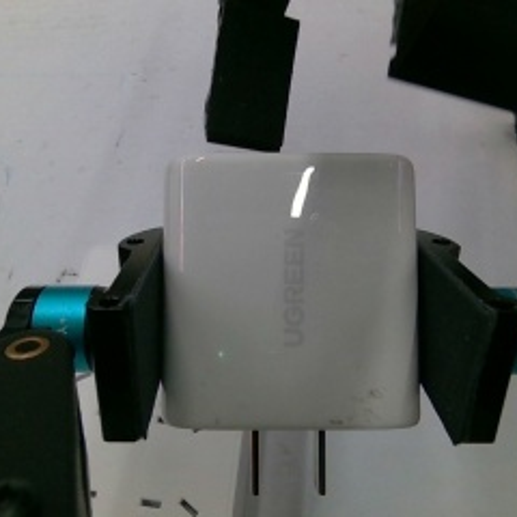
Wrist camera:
The real-world width of the white charger block is close to 0.041 m.
